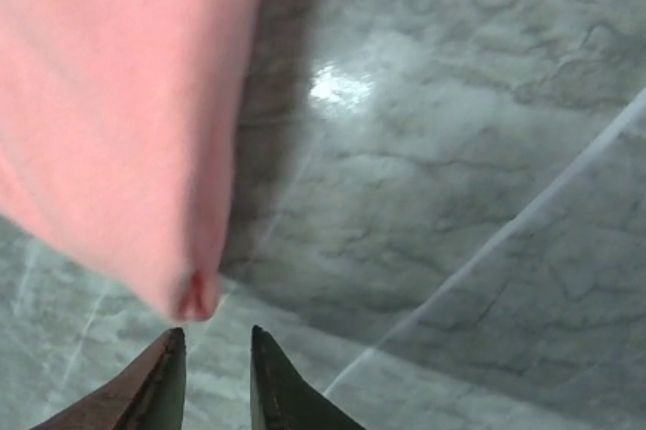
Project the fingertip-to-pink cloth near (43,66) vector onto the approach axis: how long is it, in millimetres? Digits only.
27

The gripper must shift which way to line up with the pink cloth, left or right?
left

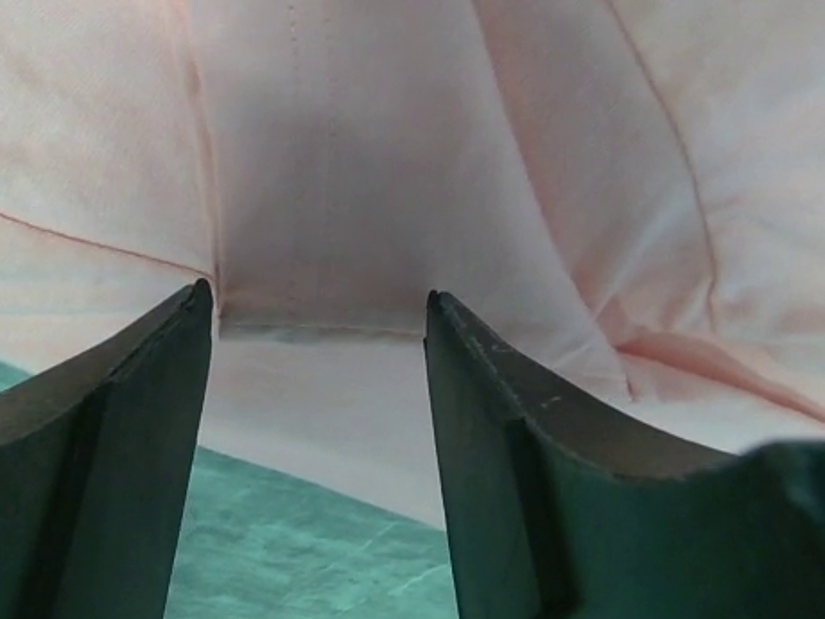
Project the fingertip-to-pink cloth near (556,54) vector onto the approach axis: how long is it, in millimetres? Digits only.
33

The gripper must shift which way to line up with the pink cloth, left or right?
right

